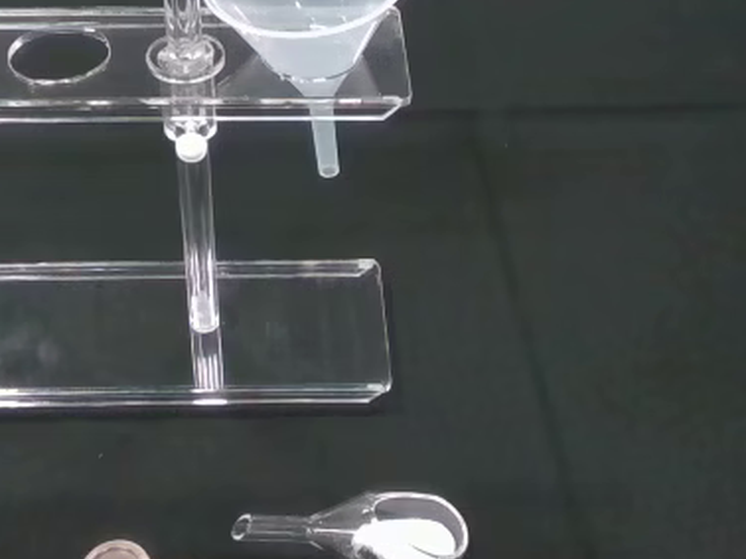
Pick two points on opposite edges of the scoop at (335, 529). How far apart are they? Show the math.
Actual size ≈ 10.8 cm
Endpoints: (234, 526), (468, 535)
Size in the image = sqrt((468 - 234)^2 + (535 - 526)^2) = 234 px
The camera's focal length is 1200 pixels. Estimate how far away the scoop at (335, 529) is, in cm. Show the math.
Distance from the camera = focal length * actual size / size in the image = 1200 * 10.8 / 234 = 55.4 cm
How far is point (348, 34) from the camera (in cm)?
49.6
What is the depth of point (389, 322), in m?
0.665
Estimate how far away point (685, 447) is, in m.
0.603
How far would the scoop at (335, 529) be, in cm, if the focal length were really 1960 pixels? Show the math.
Distance from the camera = focal length * actual size / size in the image = 1960 * 10.8 / 234 = 90.5 cm
